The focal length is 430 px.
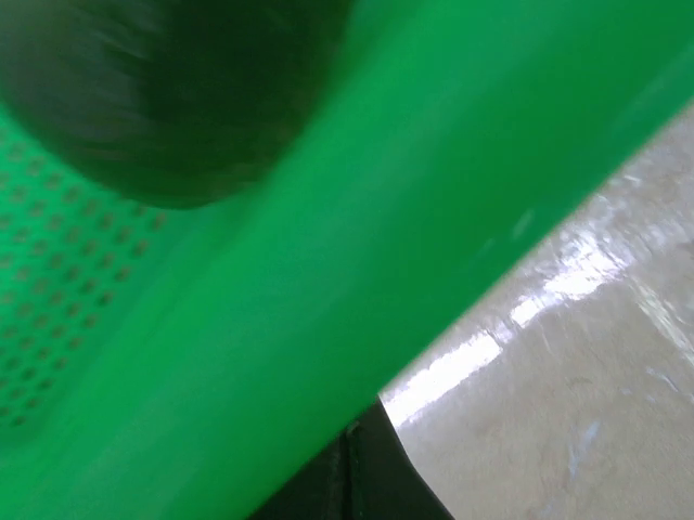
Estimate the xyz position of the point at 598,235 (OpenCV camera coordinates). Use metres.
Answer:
(0.072, -0.006, 0.121)

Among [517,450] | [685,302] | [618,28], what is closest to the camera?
[618,28]

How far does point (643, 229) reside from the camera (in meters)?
0.119

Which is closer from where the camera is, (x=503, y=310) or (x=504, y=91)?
(x=504, y=91)

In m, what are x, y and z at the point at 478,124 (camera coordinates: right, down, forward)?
(0.032, -0.032, 0.102)

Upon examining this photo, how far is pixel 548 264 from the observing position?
0.410 feet

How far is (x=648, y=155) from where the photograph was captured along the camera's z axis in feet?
0.372

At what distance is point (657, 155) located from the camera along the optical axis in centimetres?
11.3

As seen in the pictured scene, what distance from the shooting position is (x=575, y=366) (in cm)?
13.3

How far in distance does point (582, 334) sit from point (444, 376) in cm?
4.4

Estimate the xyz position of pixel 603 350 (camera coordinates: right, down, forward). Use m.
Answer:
(0.080, 0.029, 0.130)

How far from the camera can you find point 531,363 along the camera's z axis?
0.134 meters

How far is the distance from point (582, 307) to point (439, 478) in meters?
0.077

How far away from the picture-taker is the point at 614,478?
14.3 centimetres

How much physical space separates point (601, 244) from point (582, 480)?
0.084 m

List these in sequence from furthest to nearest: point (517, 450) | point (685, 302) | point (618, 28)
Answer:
1. point (517, 450)
2. point (685, 302)
3. point (618, 28)

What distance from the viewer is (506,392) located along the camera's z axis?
0.138m

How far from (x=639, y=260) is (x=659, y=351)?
0.031 m

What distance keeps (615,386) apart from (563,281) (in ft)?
0.131

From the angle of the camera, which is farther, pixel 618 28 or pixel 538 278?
pixel 538 278

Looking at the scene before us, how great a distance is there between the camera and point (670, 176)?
11.4cm

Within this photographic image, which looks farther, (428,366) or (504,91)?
(428,366)
